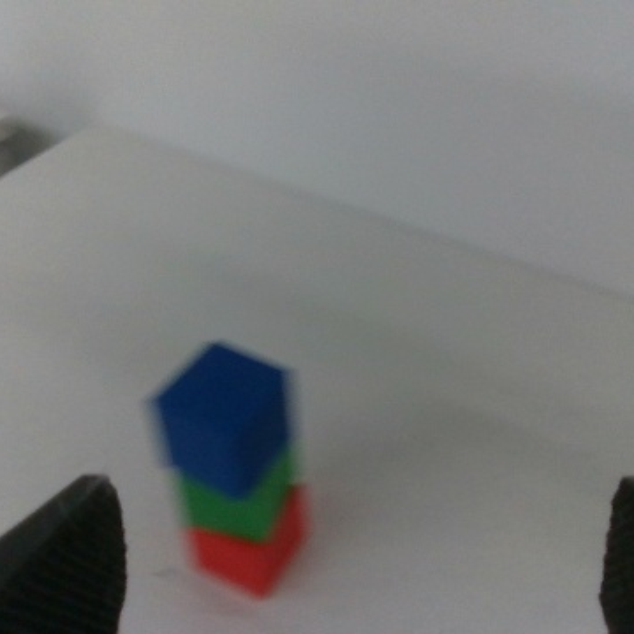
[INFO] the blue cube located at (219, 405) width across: 7 cm
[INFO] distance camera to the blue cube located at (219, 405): 37 cm
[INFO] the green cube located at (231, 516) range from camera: 42 cm
